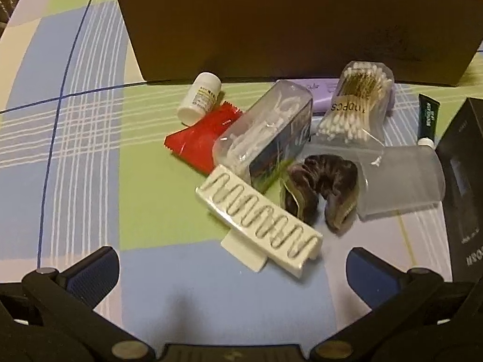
Operator: Moving your eyes upward from the bottom of the picture, which do you hit first: the purple pack or the white hair clip?
Robot: The white hair clip
Operator: From the middle of the image, which direction, right or left, should a sideways sweep go so that it reaches the border having never met the bag @ x=359, y=105?
Robot: Left
